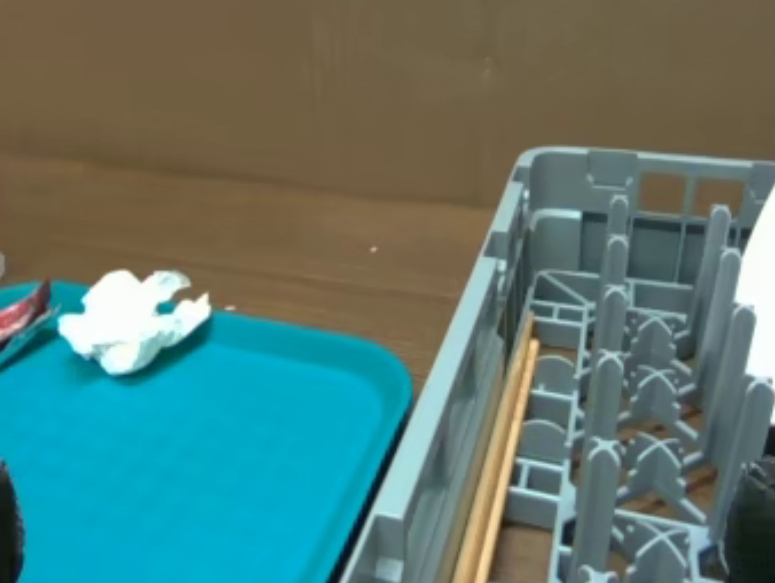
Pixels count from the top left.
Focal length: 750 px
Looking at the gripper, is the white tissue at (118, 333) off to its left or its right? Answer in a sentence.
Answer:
With respect to the fingers, the white tissue at (118, 333) is located on the left.
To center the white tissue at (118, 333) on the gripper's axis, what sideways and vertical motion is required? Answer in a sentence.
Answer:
The alignment correction needed for the white tissue at (118, 333) in the end effector's frame is 14.3 centimetres to the left and 15.7 centimetres down.
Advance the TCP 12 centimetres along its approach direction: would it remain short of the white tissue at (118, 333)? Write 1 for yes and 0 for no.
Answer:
1
